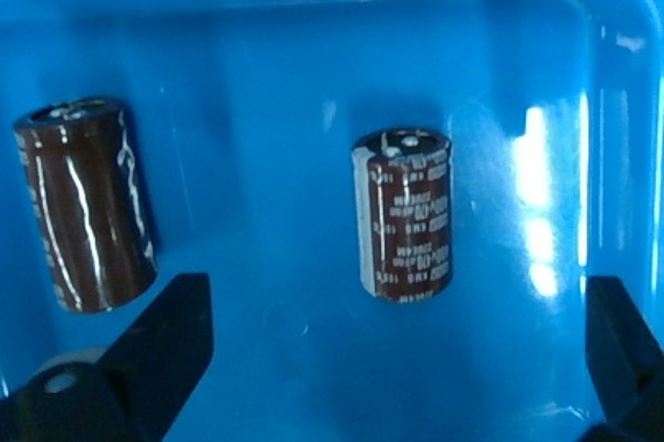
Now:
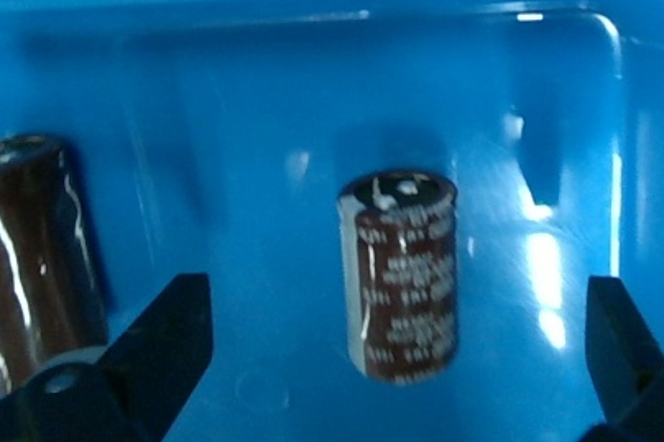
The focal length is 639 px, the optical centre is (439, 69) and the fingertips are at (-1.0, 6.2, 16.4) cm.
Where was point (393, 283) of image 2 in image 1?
[398, 216]
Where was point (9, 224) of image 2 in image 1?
[79, 170]
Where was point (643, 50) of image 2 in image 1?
[603, 27]
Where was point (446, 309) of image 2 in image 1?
[442, 240]
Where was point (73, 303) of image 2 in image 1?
[129, 239]
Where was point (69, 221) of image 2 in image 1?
[127, 170]
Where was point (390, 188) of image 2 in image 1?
[396, 141]
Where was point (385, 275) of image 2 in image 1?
[391, 210]
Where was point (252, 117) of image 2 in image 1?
[278, 81]
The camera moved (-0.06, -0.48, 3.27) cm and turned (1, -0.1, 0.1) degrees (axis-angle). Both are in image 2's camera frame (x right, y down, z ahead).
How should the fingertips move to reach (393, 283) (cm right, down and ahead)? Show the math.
Match in image 1: (398, 216)
Lens distortion: small
Without the rotation = (398, 216) rotated by (-1, 0.1, -0.1) degrees = (399, 228)
Shift in y = 228 - 283 = -55 px
Pixels from centre = 228 - 69 = 159 px
Depth = (focal length * move down - pixels from centre * move ahead) / shift = (639 * (-0.48) - 159 * 3.27) / (-55) = (-306.72 - 519.93) / (-55) = -826.65 / (-55) = 15.0 cm
Right of the camera = (x - centre x) * depth / focal length = (393 - 439) * 15.0 / 639 = -1.1 cm
Down from the camera = (y - centre y) * depth / focal length = (283 - 69) * 15.0 / 639 = 5.0 cm
From the fingertips = (right, down, depth) - fingertips = (-1.1, 5.0, 15.0) - (-1.0, 6.2, 16.4) = (-0.1, -1.2, -1.4) cm
Between the fingers? maybe
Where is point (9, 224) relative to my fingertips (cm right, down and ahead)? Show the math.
Match in image 1: (79, 170)
Lens distortion: small
Without the rotation = (79, 170) rotated by (-1, 0.1, -0.1) degrees = (80, 182)
Shift in x = 80 - 9 = 71 px
Pixels from centre = 80 - 439 = -359 px
Depth = (focal length * move right - pixels from centre * move ahead) / shift = (639 * (-0.06) - (-359) * 3.27) / 71 = (-38.34 - (-1173.93)) / 71 = 1135.59 / 71 = 16.0 cm
Right of the camera = (x - centre x) * depth / focal length = (9 - 439) * 16.0 / 639 = -10.8 cm
Down from the camera = (y - centre y) * depth / focal length = (224 - 69) * 16.0 / 639 = 3.9 cm
From the fingertips = (right, down, depth) - fingertips = (-10.8, 3.9, 16.0) - (-1.0, 6.2, 16.4) = (-9.8, -2.3, -0.4) cm
Between the fingers? no
